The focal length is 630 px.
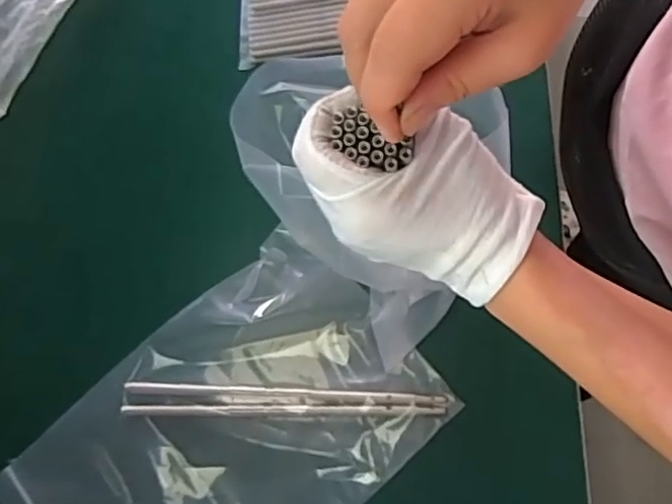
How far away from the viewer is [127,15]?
1.874 ft

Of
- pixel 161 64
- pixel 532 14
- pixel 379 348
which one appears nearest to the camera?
pixel 532 14

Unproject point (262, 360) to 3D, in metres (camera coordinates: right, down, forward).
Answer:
(-0.051, 0.079, 0.511)

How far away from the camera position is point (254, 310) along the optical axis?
20.22 inches

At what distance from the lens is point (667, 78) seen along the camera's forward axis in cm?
34.7

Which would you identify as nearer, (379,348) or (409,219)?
(409,219)

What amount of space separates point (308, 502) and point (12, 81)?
41.9 cm

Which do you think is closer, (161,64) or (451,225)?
(451,225)

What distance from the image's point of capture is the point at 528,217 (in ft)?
0.90

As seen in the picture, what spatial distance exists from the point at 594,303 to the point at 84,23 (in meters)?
0.50

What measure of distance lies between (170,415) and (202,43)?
1.018 feet

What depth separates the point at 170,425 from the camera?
0.52m

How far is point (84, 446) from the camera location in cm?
52.9

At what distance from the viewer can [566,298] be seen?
26.8cm

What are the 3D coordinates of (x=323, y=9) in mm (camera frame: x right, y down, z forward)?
(-9, -203, 516)

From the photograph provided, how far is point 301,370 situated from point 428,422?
0.10 metres

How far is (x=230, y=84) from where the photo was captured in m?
0.58

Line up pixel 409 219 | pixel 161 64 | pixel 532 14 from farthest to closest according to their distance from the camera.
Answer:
1. pixel 161 64
2. pixel 409 219
3. pixel 532 14

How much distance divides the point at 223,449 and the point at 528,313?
0.31m

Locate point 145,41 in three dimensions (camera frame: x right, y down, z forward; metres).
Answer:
(-0.164, -0.188, 0.572)

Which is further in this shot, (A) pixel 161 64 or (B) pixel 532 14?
(A) pixel 161 64

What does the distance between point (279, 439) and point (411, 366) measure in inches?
4.34

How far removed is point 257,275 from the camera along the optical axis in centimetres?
51.7
